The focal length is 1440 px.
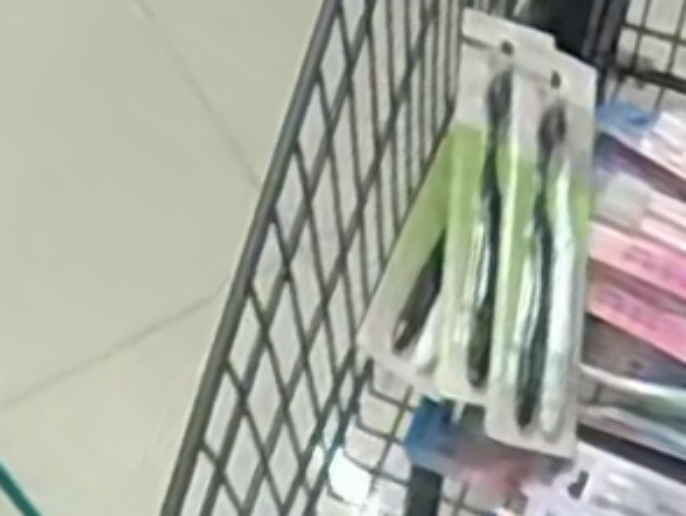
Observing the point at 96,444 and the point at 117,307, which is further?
the point at 117,307

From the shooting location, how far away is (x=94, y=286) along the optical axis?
73.29 inches

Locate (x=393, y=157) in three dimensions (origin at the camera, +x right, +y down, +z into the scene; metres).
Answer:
(0.026, -0.052, 0.757)

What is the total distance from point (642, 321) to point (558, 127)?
0.397ft

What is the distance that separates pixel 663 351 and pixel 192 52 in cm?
70.8

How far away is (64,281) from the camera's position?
1.870 meters

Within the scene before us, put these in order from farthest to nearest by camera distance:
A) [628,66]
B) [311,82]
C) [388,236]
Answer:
1. [628,66]
2. [388,236]
3. [311,82]

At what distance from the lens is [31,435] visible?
135.7cm

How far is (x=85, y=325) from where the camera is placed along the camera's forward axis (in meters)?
1.883

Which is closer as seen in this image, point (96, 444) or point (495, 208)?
point (495, 208)

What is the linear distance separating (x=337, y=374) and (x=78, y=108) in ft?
3.635

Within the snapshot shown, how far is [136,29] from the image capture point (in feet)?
5.545

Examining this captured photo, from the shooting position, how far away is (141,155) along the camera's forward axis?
5.812ft

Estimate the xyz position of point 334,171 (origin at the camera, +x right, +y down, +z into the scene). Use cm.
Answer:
(-0.4, -3.9, 66.2)

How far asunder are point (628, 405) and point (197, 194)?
103.6cm

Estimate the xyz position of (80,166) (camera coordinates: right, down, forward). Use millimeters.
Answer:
(-320, -111, 1800)

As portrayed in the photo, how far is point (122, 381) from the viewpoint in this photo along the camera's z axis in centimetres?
133.3

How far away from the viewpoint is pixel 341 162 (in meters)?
0.671

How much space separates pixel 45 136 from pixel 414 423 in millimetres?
1069

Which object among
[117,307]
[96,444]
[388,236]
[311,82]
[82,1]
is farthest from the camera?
[117,307]

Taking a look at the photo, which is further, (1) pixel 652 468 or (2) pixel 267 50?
(2) pixel 267 50

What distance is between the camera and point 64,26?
1.720m

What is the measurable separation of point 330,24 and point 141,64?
3.645 ft
